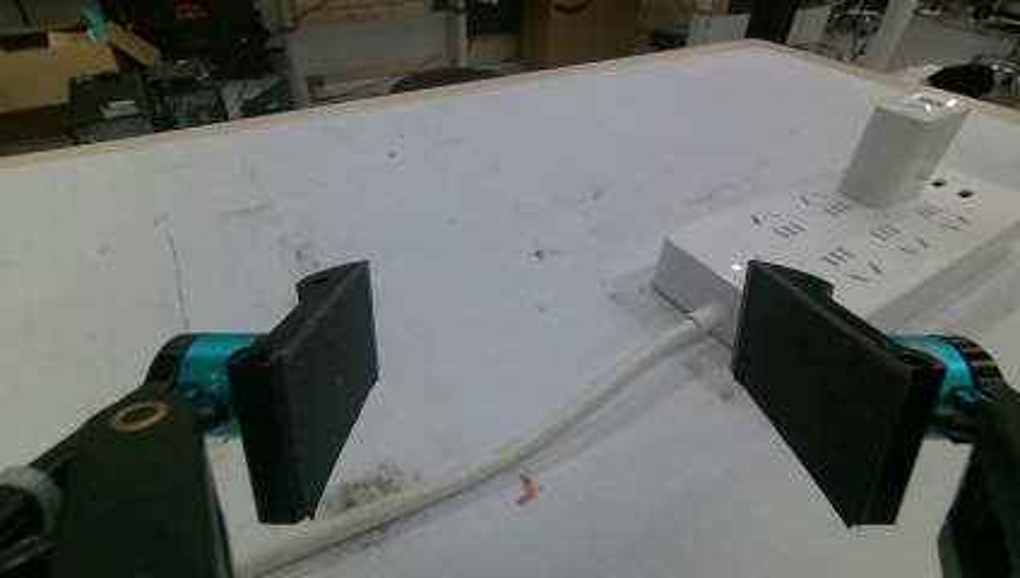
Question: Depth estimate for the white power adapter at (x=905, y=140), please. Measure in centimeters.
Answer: 25.6 cm

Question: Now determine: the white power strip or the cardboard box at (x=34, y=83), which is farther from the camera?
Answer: The cardboard box

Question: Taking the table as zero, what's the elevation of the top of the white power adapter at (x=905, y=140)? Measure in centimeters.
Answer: 7.8 cm

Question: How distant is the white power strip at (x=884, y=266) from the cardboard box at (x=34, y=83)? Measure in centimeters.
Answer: 239.8 cm

